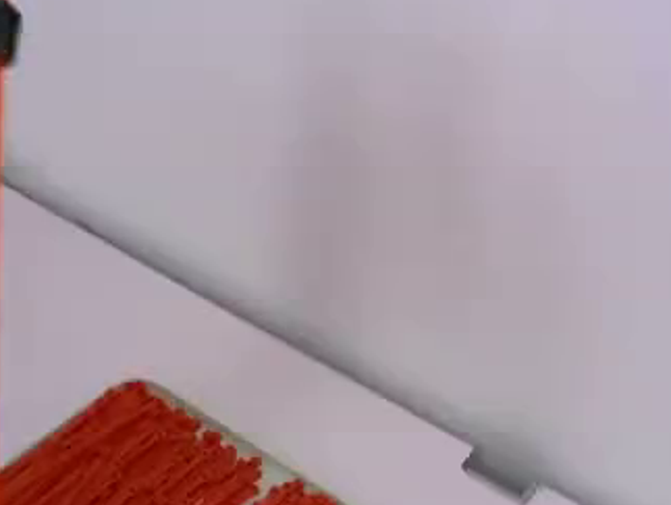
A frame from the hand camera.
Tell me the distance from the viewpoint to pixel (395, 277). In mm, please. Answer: around 729 millimetres
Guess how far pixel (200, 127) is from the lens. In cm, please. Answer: around 79.6 centimetres
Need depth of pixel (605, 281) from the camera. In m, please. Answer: around 0.604 metres
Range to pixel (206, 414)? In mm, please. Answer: around 739 millimetres
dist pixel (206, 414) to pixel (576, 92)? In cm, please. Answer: around 42.3 centimetres
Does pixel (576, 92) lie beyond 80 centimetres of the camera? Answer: nope
